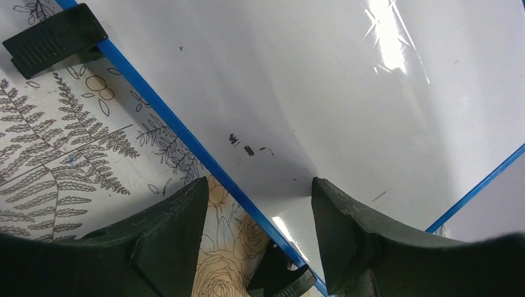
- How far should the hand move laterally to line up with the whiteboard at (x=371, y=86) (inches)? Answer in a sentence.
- It comes to 2.5 inches right.
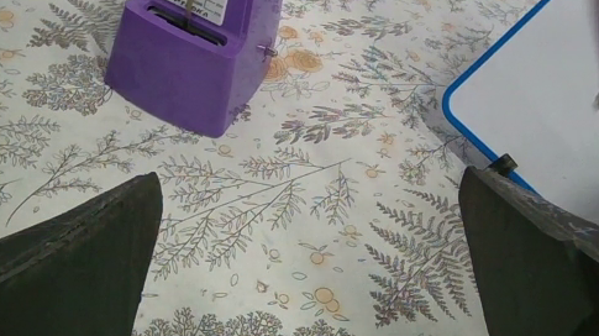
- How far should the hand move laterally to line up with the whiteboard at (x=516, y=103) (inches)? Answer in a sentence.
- It comes to 6.2 inches right.
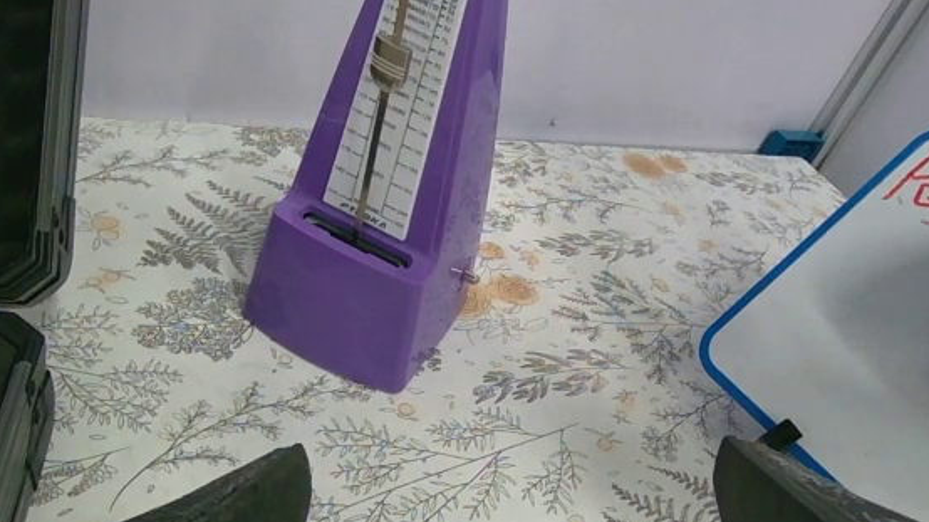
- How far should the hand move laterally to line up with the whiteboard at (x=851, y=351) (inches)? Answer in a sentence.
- It comes to 7.5 inches right.
